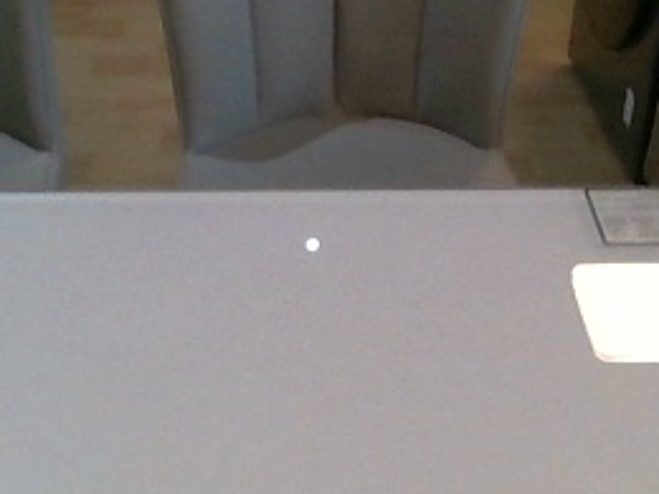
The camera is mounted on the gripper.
estimated 3D distance, the point at 650,214 to the point at 26,19	85.2 cm
the point at 639,345 depth value	64.7 cm
depth reading for the point at 485,391	61.3 cm
